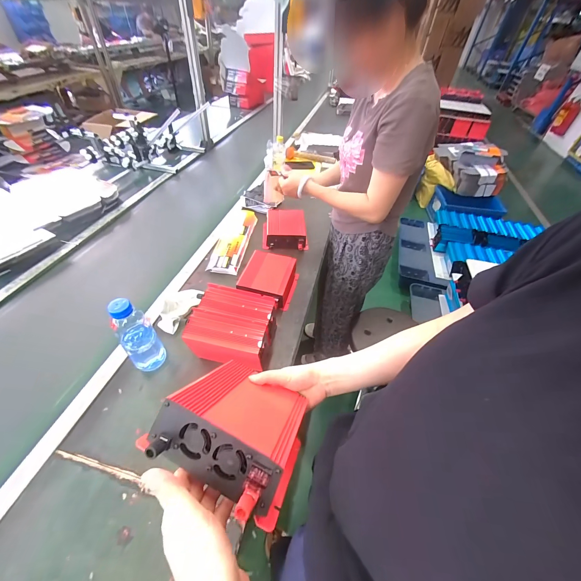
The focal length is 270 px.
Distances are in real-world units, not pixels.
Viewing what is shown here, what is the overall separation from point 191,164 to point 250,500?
1418 millimetres

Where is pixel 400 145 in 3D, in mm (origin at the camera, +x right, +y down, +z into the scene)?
(234, -308, 578)

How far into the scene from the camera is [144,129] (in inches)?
54.02

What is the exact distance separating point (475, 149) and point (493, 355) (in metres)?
2.444

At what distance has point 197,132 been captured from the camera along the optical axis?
136.2cm

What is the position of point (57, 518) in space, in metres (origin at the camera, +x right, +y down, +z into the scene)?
(-0.396, 0.388, 0.461)

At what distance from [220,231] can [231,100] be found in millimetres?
1357

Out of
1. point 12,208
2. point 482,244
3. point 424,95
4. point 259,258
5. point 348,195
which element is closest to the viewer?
point 424,95

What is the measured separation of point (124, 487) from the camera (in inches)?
19.41

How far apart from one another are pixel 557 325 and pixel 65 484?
0.739 metres

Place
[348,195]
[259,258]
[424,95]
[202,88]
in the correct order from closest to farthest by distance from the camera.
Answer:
[424,95], [348,195], [259,258], [202,88]

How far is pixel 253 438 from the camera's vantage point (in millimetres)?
368

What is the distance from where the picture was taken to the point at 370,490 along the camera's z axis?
22.7cm

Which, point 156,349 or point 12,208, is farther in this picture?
point 12,208

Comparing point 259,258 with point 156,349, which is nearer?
point 156,349

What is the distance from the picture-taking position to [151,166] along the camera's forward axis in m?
1.243

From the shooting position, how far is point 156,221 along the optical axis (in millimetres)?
1140

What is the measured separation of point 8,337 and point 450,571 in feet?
3.737

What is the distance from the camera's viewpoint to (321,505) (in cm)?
33.2

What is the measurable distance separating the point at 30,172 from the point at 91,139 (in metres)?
1.337

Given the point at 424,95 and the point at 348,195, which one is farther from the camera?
the point at 348,195

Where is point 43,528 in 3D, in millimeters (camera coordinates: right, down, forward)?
(-411, 395, 451)

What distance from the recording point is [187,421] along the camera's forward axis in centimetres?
27.9
